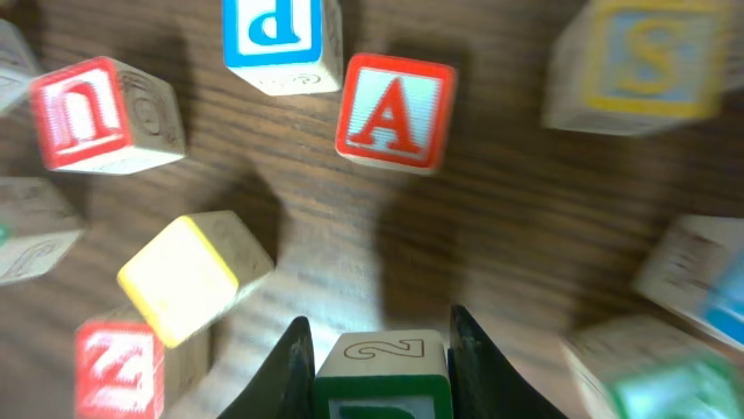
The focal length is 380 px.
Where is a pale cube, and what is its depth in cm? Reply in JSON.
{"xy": [109, 123], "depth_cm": 11.7}
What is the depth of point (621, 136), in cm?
12.5
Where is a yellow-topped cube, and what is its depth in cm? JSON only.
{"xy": [202, 263], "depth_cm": 11.4}
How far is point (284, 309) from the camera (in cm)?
14.3
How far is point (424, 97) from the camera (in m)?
0.104
